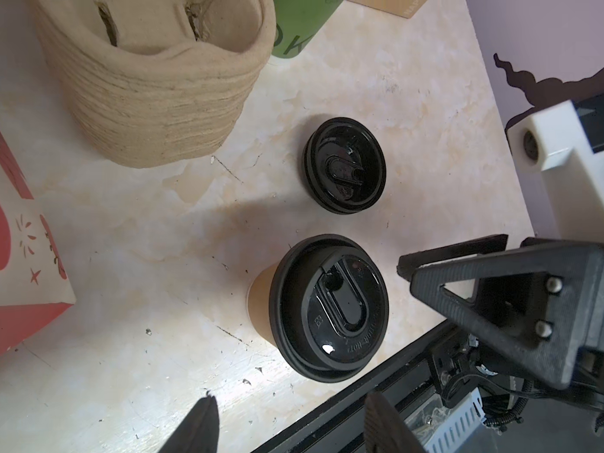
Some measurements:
Query: How far left or right, up or down, and forward or back must the fingertips move to reach the black lid at <343, 159>?
A: 5.9 centimeters right, 2.8 centimeters up, 25.3 centimeters forward
B: 5.9 centimeters left, 2.8 centimeters down, 25.3 centimeters forward
C: 5.9 centimeters left, 2.8 centimeters up, 25.3 centimeters forward
D: 5.9 centimeters right, 2.8 centimeters down, 25.3 centimeters forward
Result: A
